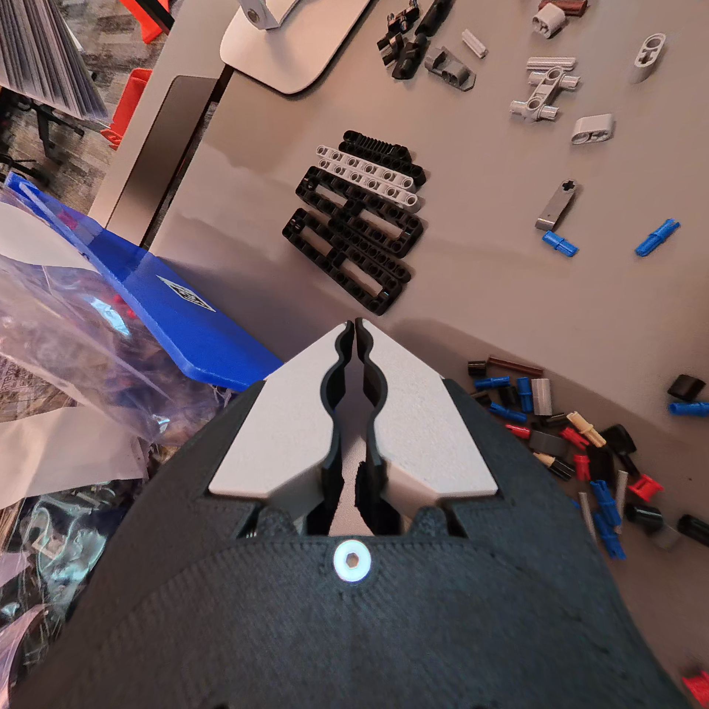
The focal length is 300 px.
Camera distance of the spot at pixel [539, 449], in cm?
approx. 13 cm

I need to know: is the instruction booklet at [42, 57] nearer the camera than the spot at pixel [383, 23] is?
yes

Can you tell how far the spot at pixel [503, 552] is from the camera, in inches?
approx. 2 in

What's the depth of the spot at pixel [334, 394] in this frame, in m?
approx. 0.11 m

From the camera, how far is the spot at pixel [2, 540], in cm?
approx. 12 cm

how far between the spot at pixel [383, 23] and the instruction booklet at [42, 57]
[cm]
approx. 21 cm

